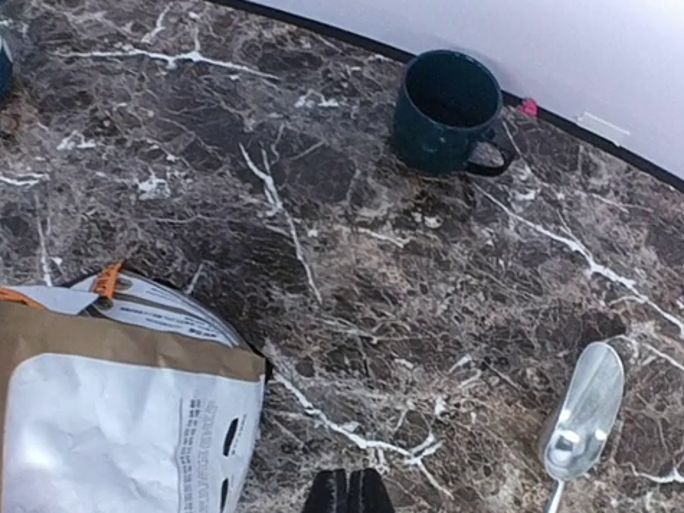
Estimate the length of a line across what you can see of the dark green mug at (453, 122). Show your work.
Real span ≈ 11.2 cm
Edges: (452, 172), (456, 51)
Span in the image = √((456 − 452)² + (172 − 51)²) = 121 px
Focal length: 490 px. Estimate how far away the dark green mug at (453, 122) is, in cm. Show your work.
Depth = focal length × real span / span in the image = 490 × 11.2 / 121 = 45.4 cm
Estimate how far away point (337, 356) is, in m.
0.40
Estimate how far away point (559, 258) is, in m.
0.44
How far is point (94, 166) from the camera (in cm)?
43.8
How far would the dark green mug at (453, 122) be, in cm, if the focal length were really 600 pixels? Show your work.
Depth = focal length × real span / span in the image = 600 × 11.2 / 121 = 55.5 cm
